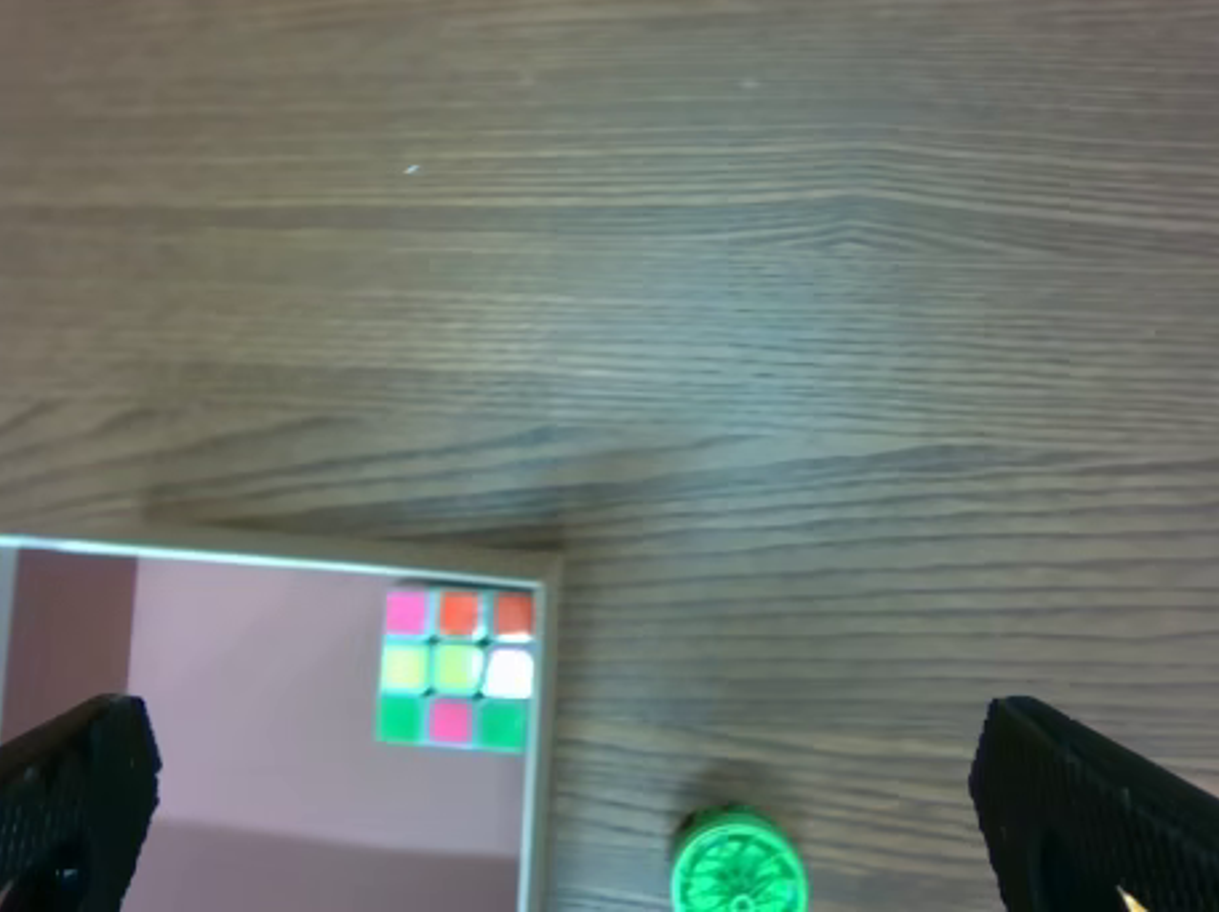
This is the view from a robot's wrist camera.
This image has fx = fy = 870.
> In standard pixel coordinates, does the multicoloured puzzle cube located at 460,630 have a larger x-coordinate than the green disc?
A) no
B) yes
A
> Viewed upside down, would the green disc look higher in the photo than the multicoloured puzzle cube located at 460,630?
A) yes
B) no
A
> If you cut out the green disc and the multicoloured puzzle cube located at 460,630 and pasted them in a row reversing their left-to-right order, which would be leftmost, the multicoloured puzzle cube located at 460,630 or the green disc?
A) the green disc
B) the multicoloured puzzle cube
A
